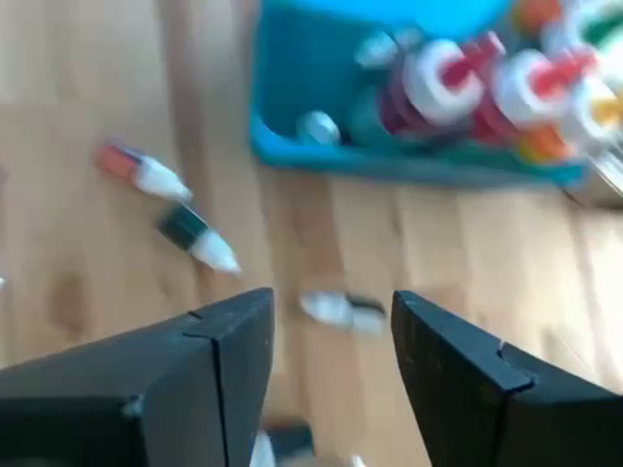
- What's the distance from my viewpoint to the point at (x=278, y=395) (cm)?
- Approx. 23.9 centimeters
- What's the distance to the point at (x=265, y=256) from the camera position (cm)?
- Approx. 24.5 centimeters
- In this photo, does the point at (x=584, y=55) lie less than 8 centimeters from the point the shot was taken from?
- No
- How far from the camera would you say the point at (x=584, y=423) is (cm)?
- Approx. 4.6 centimeters
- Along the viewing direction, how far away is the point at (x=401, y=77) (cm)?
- Approx. 19.3 centimeters
